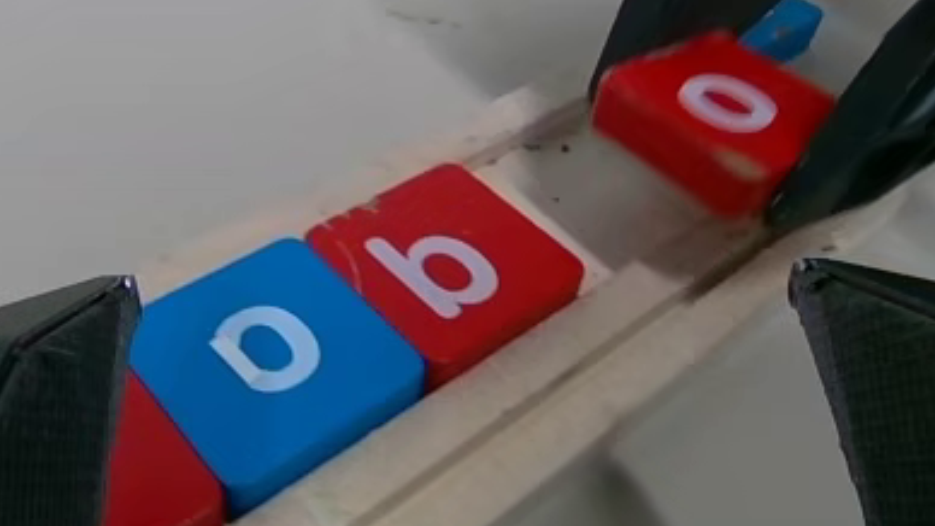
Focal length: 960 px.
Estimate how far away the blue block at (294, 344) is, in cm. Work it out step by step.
Physical span ~ 3.1 cm
Edges: (176, 424), (363, 299)
Apparent span = sqrt((363 - 176)**2 + (424 - 299)**2) = 225 px
Distance = focal length * physical span / apparent span = 960 * 3.1 / 225 = 13.2 cm
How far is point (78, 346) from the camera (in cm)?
8.6
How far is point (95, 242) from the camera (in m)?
0.149
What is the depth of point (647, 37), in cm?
15.5
